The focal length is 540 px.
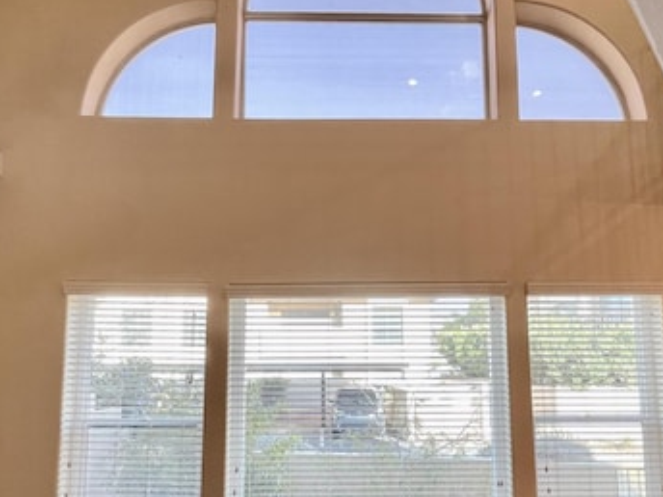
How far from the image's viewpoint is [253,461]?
324cm

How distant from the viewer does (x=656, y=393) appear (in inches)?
130

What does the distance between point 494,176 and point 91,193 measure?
2.64 metres

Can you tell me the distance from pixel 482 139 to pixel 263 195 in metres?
1.51

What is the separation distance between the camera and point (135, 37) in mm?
4085

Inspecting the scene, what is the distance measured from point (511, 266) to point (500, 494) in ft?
4.74

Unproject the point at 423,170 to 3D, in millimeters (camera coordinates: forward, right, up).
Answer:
(3654, 615, 496)

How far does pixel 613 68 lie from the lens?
398 centimetres

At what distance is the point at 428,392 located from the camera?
3320 millimetres

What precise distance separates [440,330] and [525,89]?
1.83 m

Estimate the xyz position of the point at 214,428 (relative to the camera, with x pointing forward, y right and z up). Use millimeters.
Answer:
(3250, -715, -1123)

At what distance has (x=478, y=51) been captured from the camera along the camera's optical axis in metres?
4.07

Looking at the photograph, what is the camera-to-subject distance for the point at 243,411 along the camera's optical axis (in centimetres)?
330

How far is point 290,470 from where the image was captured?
322 centimetres

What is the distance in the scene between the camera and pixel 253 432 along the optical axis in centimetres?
328

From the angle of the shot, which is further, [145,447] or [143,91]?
[143,91]

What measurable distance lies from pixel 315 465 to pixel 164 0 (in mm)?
3303

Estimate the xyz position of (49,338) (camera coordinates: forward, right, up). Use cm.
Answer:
(341, -176, -58)

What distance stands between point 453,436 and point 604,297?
1345mm

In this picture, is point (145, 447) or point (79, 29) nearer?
point (145, 447)

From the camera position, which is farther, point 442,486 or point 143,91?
point 143,91
